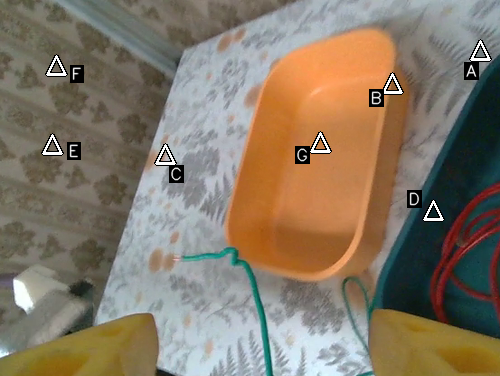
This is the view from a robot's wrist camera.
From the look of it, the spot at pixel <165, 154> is 0.665 m from the camera.
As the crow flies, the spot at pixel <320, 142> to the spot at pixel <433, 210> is 0.179 m.
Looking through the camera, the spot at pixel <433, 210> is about 0.253 m away.
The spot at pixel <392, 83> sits 0.300 m from the camera.
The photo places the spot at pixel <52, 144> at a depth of 0.669 m.
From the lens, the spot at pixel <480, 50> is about 0.316 m away.
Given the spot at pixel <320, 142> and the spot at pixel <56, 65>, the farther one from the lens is the spot at pixel <56, 65>.
